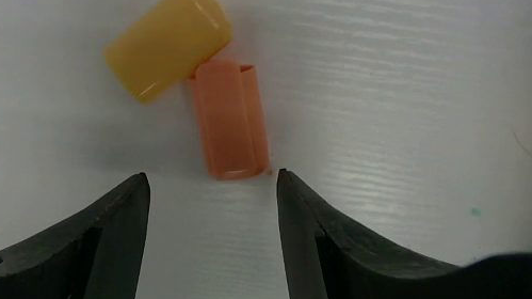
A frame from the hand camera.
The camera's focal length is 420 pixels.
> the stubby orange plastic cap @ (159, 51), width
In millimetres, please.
about 24 millimetres
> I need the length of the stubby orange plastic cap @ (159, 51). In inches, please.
about 1.6 inches
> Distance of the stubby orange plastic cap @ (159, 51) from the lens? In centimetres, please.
about 13.7 centimetres
